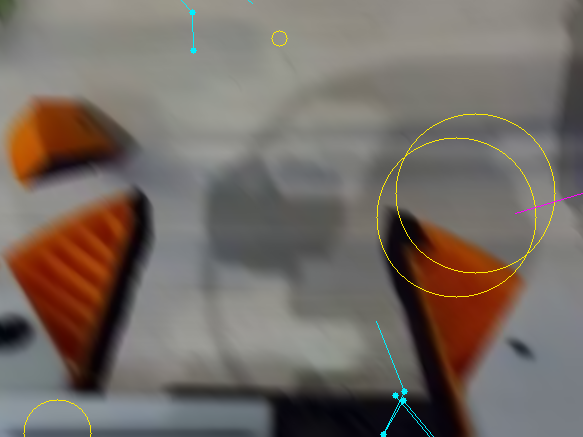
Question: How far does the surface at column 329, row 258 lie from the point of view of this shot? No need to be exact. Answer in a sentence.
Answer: The camera is separated from the surface at column 329, row 258 by 34 cm.

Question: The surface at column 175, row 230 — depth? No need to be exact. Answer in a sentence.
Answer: The picture puts the surface at column 175, row 230 at a depth of 34 cm.

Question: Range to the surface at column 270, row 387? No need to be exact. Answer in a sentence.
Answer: In this image, the depth of the surface at column 270, row 387 is roughly 35 cm.

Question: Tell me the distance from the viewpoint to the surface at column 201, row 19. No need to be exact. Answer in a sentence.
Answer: From the viewpoint of this photo, the surface at column 201, row 19 is 31 cm away.

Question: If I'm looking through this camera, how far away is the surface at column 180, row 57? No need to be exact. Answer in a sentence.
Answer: Seen from the camera, the surface at column 180, row 57 lies at a depth of 32 cm.

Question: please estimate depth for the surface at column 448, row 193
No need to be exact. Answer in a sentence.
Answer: Measured from the camera, the surface at column 448, row 193 is 33 cm away.

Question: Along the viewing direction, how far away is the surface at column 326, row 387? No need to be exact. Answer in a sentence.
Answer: In camera coordinates, the surface at column 326, row 387 has a depth of 35 cm.

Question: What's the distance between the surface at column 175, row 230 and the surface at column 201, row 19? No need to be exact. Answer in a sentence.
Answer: As the crow flies, the surface at column 175, row 230 to the surface at column 201, row 19 is 13 cm.

